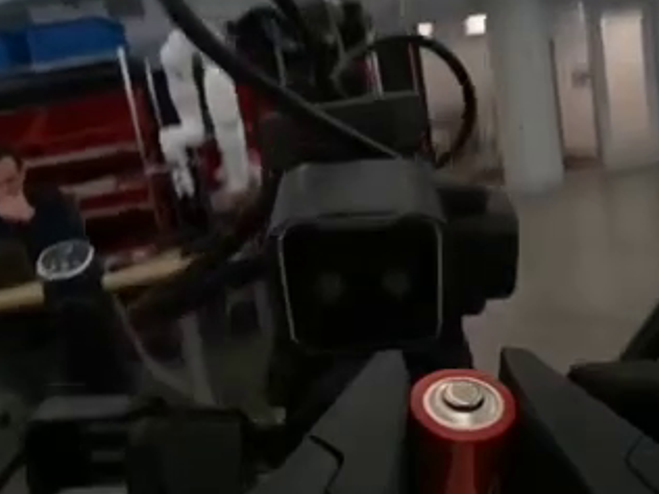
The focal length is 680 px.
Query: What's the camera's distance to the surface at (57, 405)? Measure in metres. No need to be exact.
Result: 0.20 m
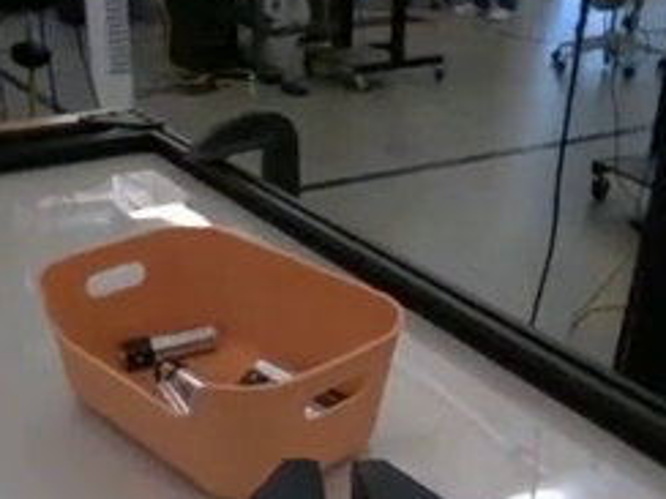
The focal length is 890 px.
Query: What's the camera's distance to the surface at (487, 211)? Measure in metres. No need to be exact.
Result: 3.26 m
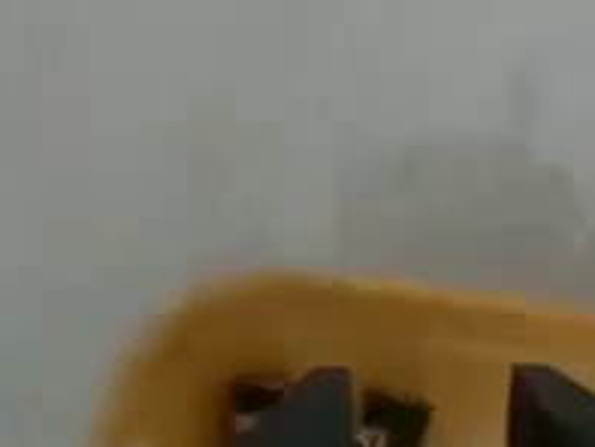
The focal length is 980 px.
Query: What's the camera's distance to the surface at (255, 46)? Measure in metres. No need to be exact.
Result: 0.22 m
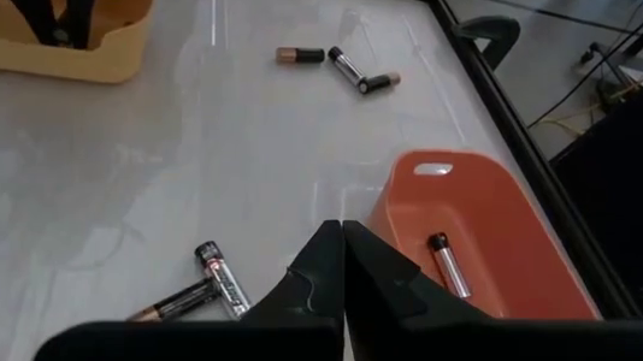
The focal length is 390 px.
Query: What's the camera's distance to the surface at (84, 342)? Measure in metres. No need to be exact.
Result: 0.03 m
